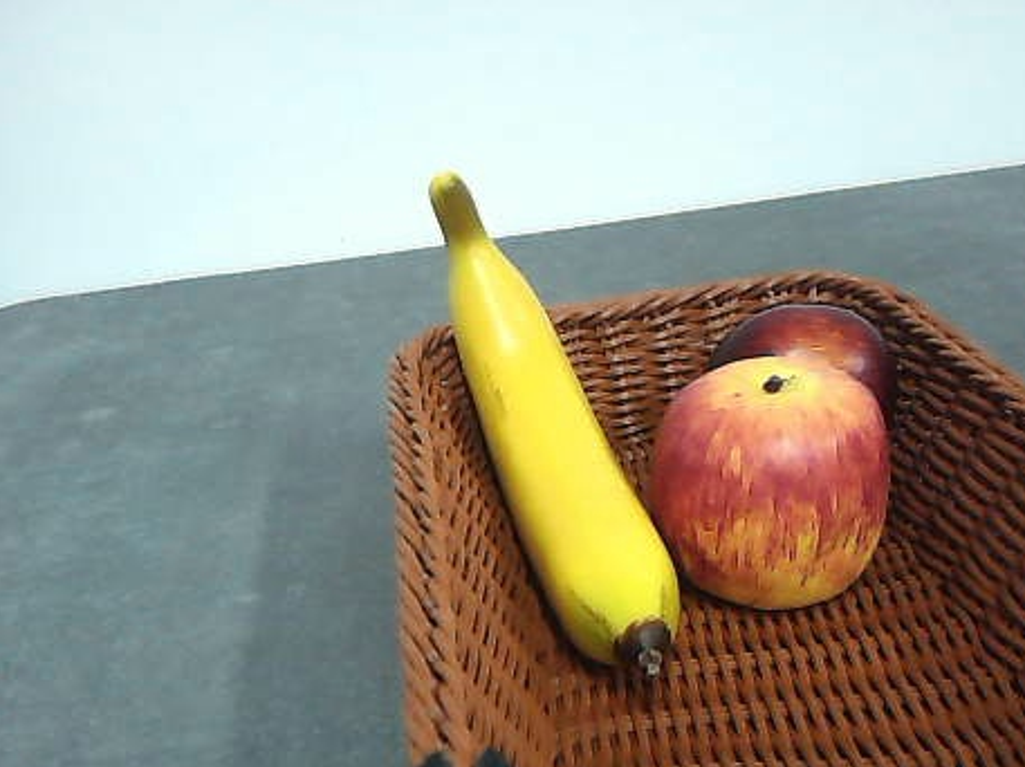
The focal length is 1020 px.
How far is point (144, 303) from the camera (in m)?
0.685
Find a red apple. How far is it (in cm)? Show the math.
Pixel: (770, 474)
Endpoints: (769, 357), (769, 608)
Size in pixels = 608 - 357 = 251 px
True size: about 7.6 cm
Distance = focal length * true size / size in pixels = 1020 * 7.6 / 251 = 30.9 cm
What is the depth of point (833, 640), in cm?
30.3
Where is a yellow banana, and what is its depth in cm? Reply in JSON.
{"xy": [595, 548], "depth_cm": 28.4}
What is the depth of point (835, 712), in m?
0.279
